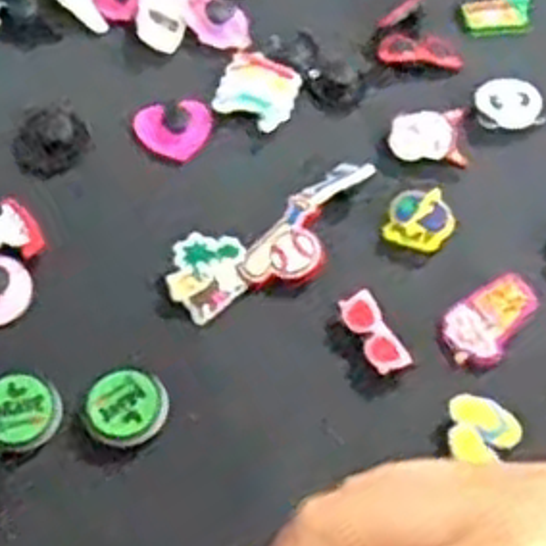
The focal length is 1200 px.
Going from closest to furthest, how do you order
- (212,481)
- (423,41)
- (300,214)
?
(212,481) < (300,214) < (423,41)

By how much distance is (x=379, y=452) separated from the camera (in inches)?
15.22

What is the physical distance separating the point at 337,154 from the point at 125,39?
0.326ft

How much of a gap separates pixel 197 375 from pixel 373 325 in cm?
6.1

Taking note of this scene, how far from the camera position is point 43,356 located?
1.307 ft

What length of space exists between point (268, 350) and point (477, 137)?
117mm

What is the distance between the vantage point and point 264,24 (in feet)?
1.54

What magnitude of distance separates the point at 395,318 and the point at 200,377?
2.68 inches

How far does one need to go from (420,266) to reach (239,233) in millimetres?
64

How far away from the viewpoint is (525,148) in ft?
1.46

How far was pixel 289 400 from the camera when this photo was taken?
39.5 cm

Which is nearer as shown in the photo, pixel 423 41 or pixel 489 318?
pixel 489 318

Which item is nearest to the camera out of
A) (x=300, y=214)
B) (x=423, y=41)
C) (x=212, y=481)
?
(x=212, y=481)

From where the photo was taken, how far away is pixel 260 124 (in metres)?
0.44

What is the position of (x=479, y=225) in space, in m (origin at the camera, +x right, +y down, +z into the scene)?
(0.073, -0.017, 0.426)

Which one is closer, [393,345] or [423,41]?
[393,345]

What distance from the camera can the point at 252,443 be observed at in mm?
387

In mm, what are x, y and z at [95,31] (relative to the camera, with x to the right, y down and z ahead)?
(-70, -95, 468)

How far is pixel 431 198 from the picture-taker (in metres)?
0.42

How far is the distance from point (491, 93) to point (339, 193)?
7.5cm

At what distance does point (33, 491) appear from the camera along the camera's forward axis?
0.38m

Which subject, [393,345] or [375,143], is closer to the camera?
[393,345]

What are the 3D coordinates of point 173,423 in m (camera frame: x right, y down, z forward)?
(-0.032, 0.048, 0.388)
